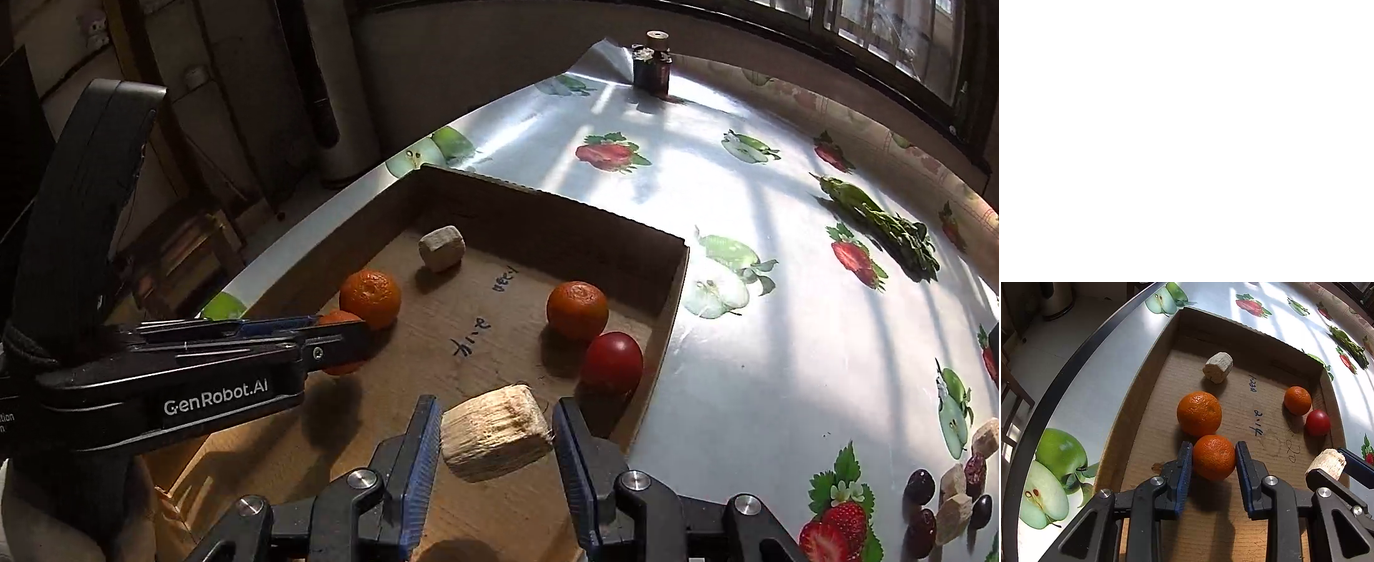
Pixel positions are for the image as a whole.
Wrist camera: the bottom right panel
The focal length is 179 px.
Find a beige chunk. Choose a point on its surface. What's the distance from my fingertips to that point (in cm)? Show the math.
Where the fingertips would meet: pixel (1213, 446), depth: about 13.1 cm
Beige chunk: pixel (1218, 367), depth: about 16.3 cm
Forward = object depth - fingertip depth = 16.3 - 13.1 = 3.2 cm
Right of the fingertips: about 0.4 cm
Down from the fingertips: about -6.4 cm
Straight-line distance = sqrt(forward^2 + right^2 + down^2) = sqrt(3.2^2 + 0.4^2 + (-6.4)^2) = 7.2 cm
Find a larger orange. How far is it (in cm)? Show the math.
Pixel: (1199, 413)
Opposite edges: (1177, 419), (1222, 408)
Size in pixels = sqrt((1222 - 1177)^2 + (419 - 408)^2) = 46 px
True size: about 3.5 cm
Depth = focal length * true size / size in pixels = 179 * 3.5 / 46 = 13.6 cm
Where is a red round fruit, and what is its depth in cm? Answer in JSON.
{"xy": [1318, 423], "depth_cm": 17.2}
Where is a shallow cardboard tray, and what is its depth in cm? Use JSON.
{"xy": [1243, 329], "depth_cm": 19.1}
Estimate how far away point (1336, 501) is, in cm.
5.7
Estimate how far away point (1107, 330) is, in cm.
17.3
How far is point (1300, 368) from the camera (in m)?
0.218
